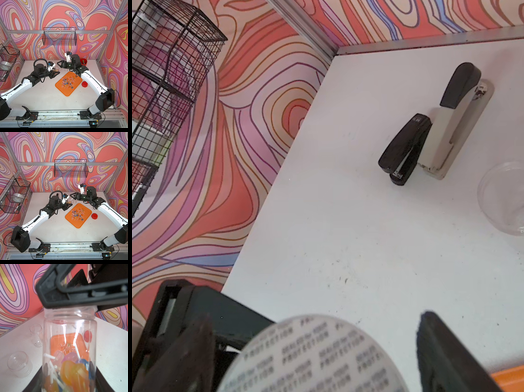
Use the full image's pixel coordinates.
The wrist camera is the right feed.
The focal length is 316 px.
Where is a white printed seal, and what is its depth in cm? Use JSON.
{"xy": [312, 376], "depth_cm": 8.5}
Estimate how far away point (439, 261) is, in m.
0.407
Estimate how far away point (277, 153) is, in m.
0.813
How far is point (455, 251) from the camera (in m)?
0.399
